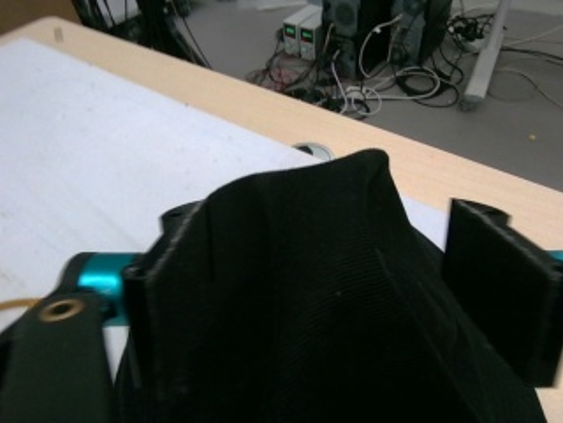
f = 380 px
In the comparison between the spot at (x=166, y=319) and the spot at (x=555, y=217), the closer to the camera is the spot at (x=166, y=319).
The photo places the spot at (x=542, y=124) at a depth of 1340 millimetres.
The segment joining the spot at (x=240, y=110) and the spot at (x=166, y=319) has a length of 403 millimetres.
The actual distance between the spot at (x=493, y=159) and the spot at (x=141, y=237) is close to 1263 millimetres.
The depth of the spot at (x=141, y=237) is 319 millimetres.
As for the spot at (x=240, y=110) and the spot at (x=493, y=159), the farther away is the spot at (x=493, y=159).
